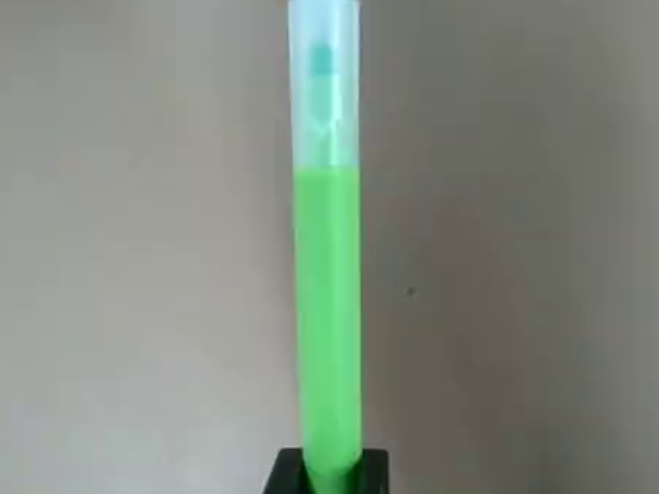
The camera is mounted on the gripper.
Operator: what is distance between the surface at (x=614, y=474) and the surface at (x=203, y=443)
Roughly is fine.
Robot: 28 cm.
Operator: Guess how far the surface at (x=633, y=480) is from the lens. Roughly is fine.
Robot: 37 cm.
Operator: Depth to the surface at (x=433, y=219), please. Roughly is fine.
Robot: 39 cm.
